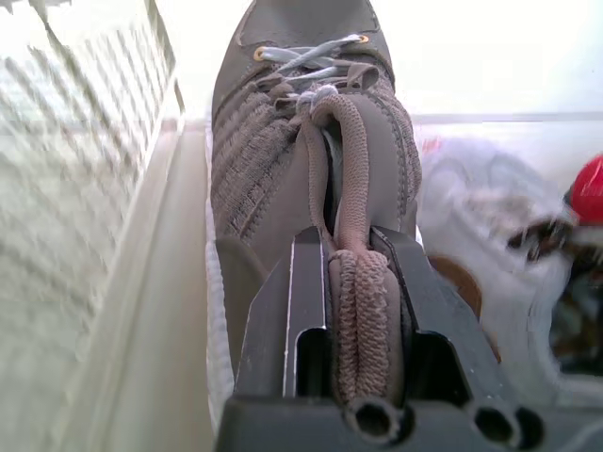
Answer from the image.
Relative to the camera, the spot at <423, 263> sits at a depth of 7.5 cm.
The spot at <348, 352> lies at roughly 6.6 cm from the camera.
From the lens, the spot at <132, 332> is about 17.7 cm away.
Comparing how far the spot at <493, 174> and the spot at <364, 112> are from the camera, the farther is the spot at <493, 174>.
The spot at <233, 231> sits 12.5 cm from the camera.
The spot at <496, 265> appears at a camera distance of 19.6 cm.
